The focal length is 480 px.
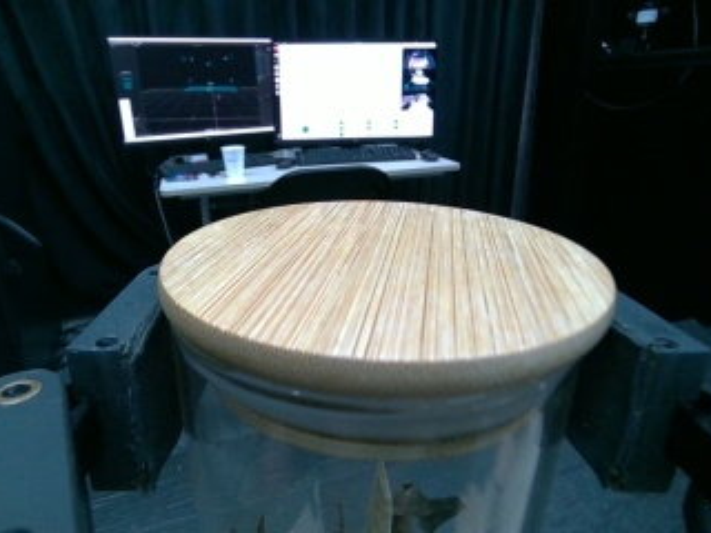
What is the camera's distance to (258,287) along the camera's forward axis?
0.235 feet

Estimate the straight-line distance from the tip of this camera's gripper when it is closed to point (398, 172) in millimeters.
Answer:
1567

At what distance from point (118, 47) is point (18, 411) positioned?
1.81 m

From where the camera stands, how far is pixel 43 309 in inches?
66.03

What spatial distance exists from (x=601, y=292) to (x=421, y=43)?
189.3 centimetres

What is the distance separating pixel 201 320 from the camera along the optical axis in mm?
63

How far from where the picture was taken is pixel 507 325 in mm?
65

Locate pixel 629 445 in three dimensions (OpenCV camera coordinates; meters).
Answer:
(0.042, 0.027, 0.076)

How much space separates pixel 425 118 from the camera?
1.86m

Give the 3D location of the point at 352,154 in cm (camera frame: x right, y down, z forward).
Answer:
(-1.6, -41.2, 177.4)

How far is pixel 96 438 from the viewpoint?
2.77 inches

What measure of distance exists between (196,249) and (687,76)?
1449 millimetres

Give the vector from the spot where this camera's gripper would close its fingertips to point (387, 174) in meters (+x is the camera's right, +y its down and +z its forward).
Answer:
(0.103, -0.314, 1.502)

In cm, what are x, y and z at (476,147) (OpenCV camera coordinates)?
(58.3, -57.8, 239.5)

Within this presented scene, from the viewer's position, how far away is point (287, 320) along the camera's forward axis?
63 mm

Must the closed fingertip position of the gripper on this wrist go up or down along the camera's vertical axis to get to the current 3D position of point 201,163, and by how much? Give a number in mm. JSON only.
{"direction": "up", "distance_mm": 383}

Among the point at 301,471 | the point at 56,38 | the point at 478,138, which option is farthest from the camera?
the point at 478,138

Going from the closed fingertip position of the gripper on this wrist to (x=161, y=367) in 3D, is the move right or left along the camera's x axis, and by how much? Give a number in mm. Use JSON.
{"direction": "left", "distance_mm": 33}

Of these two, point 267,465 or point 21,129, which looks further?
point 21,129

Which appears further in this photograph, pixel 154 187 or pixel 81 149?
pixel 154 187

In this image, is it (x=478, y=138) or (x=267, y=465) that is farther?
(x=478, y=138)

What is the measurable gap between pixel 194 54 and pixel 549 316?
185.7 cm

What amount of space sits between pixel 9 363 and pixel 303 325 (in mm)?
1666

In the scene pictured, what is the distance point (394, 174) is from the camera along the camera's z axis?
5.356ft

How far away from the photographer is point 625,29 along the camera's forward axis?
1.27 meters

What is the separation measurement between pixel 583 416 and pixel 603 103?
1.54 meters

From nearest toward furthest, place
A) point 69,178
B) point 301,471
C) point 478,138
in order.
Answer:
1. point 301,471
2. point 69,178
3. point 478,138
